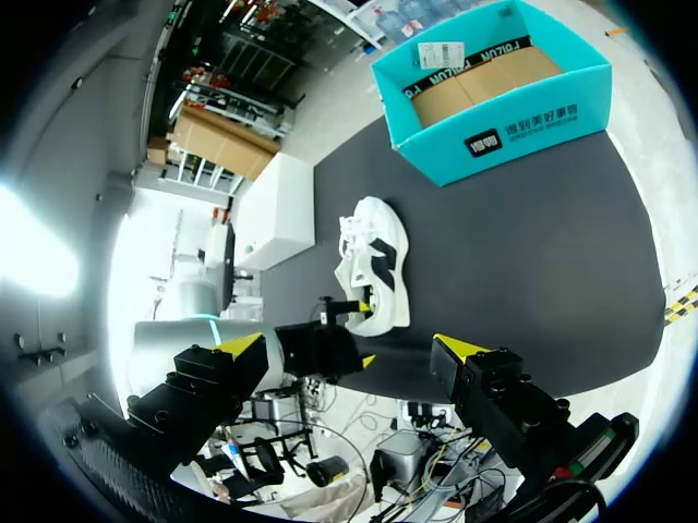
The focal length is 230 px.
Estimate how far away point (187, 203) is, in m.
4.15
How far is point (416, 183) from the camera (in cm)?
46.1
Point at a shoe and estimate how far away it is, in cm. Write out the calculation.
Position in the image: (374, 245)
Opposite edges: (370, 197), (373, 336)
Size in pixels = sqrt((373 - 370)^2 + (336 - 197)^2) = 139 px
True size ≈ 27.8 cm
Depth = focal length * true size / size in pixels = 230 * 27.8 / 139 = 46.0 cm
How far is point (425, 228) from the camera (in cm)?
43.2
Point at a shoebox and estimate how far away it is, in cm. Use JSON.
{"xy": [497, 84], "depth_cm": 31.3}
